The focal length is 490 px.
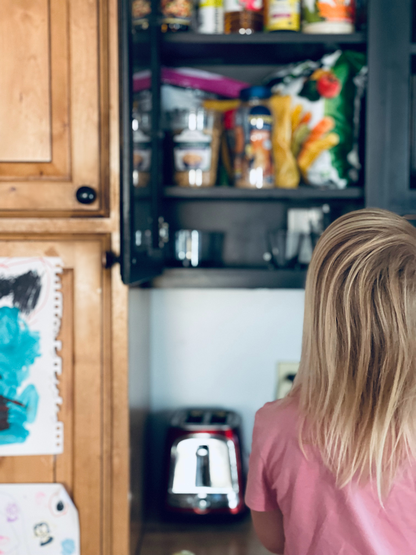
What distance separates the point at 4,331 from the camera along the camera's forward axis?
1024 millimetres

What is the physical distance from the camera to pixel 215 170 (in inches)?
50.5

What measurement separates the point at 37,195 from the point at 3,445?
528mm

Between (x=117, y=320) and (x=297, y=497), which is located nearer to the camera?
(x=297, y=497)

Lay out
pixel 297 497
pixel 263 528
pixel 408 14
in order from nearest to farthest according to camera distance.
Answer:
pixel 297 497
pixel 263 528
pixel 408 14

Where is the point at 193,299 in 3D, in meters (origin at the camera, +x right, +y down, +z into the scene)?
(-0.05, 0.07, 1.53)

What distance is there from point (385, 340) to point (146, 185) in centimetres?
62

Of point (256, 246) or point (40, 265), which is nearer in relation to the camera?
point (40, 265)

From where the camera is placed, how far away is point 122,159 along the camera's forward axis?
85cm

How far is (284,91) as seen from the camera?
126 cm

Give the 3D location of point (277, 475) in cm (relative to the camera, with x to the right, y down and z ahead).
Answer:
(12, 34, 84)

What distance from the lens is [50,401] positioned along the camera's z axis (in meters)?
1.03

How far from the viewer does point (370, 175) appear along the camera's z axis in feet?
3.86

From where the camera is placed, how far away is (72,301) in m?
1.04

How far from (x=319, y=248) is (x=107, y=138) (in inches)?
20.1

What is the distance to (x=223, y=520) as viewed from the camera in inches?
51.8

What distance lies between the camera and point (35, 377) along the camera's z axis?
103 cm

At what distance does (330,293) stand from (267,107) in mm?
648

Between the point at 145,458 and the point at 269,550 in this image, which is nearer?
the point at 269,550

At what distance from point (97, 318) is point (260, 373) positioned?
0.68 meters

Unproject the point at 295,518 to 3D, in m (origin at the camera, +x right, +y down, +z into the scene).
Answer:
(0.14, 0.40, 0.81)

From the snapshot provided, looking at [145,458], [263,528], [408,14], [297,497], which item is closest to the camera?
[297,497]

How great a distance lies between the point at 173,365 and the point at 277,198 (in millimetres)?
623
